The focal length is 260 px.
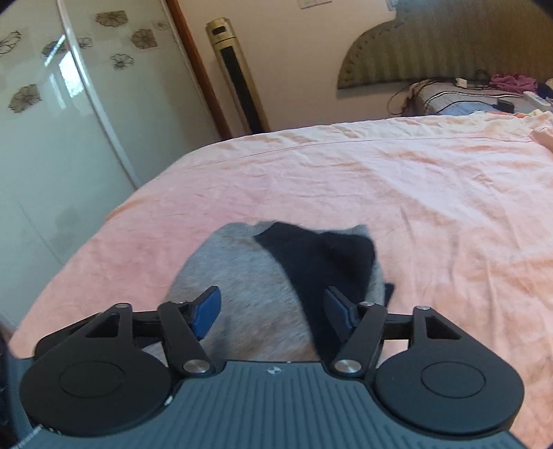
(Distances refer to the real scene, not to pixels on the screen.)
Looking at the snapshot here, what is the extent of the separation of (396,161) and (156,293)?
39.1 centimetres

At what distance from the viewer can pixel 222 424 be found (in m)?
0.04

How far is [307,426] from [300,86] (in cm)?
142.0

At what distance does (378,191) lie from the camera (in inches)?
12.42

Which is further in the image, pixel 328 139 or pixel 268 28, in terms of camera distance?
pixel 268 28

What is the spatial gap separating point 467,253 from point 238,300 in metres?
0.21

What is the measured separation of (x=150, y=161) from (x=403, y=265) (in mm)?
1099

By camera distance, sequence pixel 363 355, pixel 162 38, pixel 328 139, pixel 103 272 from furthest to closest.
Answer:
pixel 162 38 > pixel 328 139 > pixel 103 272 > pixel 363 355

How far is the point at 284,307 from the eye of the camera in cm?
18.1

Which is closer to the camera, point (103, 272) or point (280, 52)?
point (103, 272)

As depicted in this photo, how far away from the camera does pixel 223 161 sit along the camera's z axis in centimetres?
59.8

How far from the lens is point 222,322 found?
0.18 meters

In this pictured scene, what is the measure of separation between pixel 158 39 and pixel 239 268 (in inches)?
56.41

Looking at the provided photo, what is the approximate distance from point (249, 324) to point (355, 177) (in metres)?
0.27

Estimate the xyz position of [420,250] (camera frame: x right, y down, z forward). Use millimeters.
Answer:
(141, 18, 217)

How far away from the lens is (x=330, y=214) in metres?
0.31

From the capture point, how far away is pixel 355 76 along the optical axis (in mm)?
1058

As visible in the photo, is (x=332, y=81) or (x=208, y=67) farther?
(x=208, y=67)

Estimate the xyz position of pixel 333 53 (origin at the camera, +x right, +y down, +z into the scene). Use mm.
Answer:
(297, -889, 1033)

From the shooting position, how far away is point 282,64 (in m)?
1.15

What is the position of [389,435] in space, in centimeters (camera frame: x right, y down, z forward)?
(2.3, 4.0, 3.4)

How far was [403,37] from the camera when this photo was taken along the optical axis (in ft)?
2.74

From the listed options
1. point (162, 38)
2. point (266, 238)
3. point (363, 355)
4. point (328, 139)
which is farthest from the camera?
point (162, 38)
